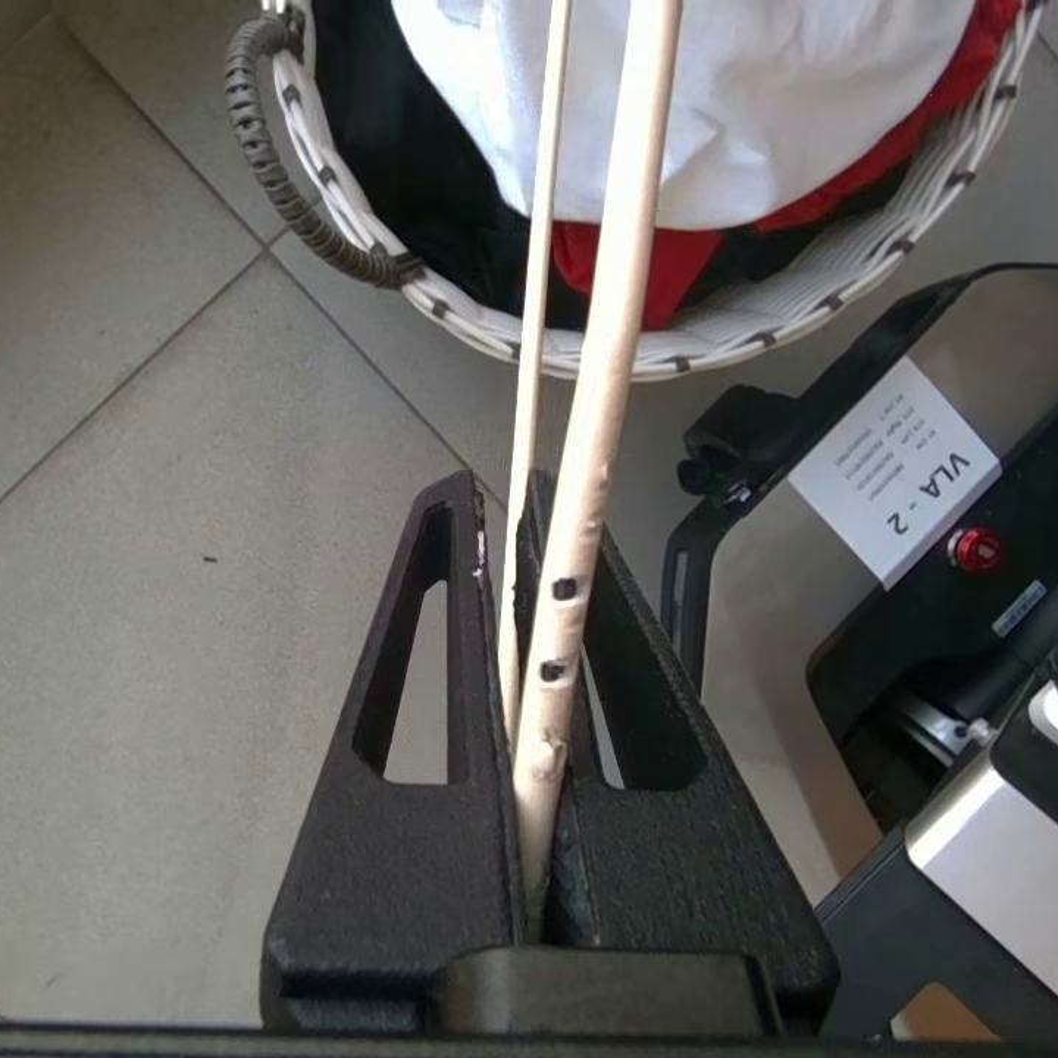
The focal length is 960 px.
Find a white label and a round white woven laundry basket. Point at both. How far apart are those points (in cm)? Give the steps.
White label: at (900, 468), depth ≈ 58.3 cm
Round white woven laundry basket: at (761, 313), depth ≈ 50.4 cm
Gap across the image ≈ 13.6 cm
Depth gap = 58.3 - 50.4 = 7.9 cm
Total distance = sqrt(gap across the image^2 + depth gap^2) = sqrt(13.6^2 + 7.9^2) = 15.7 cm
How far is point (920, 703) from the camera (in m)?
0.62
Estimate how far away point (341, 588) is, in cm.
81.5
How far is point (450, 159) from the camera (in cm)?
49.5
